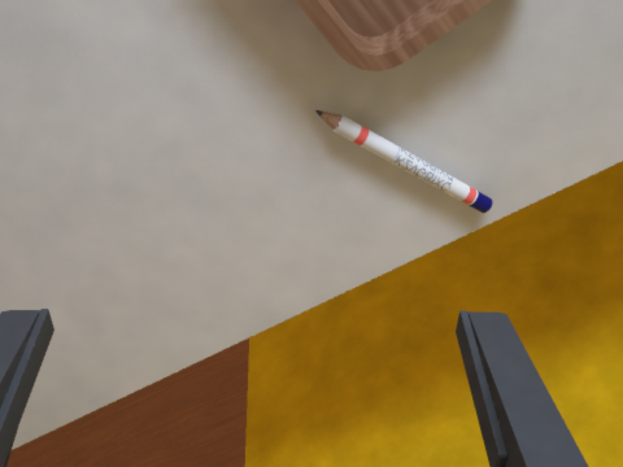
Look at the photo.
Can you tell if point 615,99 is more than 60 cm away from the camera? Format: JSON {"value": false}
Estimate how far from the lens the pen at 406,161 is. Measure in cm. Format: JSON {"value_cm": 34.4}
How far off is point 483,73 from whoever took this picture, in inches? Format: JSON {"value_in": 12.9}
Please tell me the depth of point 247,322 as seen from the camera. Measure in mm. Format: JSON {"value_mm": 415}
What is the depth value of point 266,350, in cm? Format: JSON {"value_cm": 92.2}
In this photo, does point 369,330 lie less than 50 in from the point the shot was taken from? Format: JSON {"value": true}
